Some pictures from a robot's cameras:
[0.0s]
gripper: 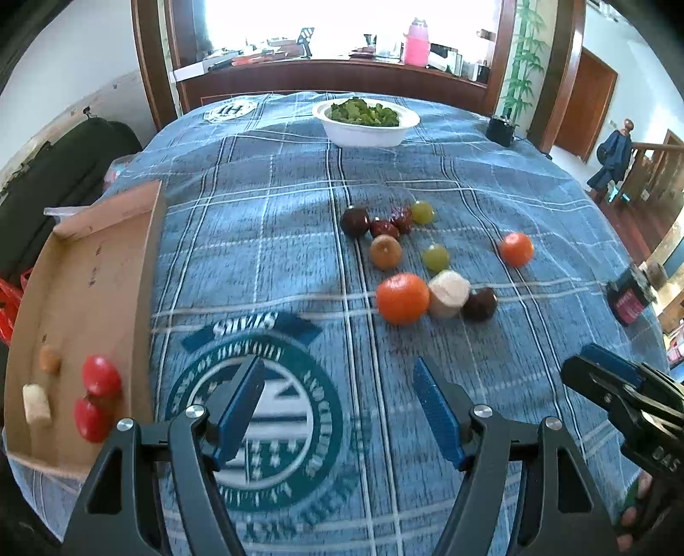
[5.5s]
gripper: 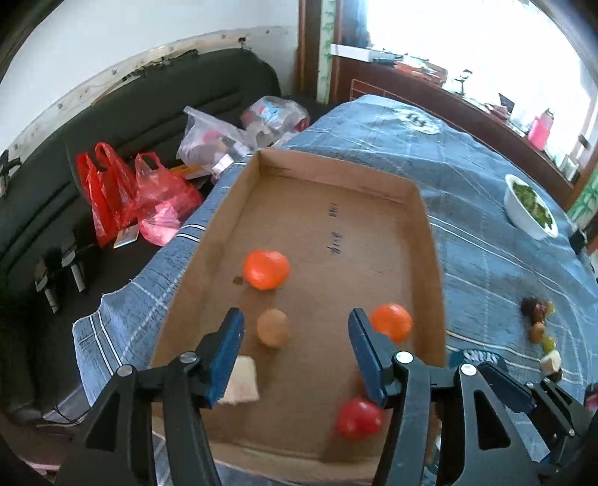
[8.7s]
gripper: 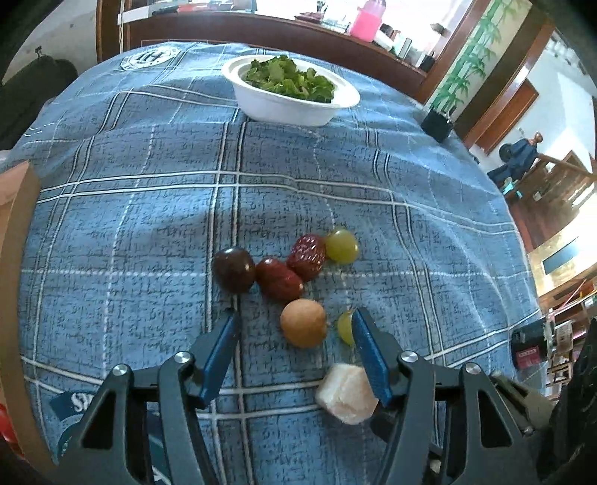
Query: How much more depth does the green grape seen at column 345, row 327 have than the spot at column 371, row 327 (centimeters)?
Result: 3.2
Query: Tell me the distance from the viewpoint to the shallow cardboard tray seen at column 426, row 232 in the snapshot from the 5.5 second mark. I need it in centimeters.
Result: 21.3
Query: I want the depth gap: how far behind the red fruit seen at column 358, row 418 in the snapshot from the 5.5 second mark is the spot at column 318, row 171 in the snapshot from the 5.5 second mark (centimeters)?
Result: 15.0
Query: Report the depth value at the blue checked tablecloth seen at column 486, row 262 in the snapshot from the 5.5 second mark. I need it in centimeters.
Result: 22.7
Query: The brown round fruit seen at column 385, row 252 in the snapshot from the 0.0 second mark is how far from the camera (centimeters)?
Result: 19.7
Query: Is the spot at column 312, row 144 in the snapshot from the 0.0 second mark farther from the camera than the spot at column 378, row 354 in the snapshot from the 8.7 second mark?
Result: yep
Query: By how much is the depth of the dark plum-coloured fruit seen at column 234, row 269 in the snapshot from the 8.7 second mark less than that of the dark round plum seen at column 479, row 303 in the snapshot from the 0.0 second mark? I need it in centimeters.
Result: 5.6
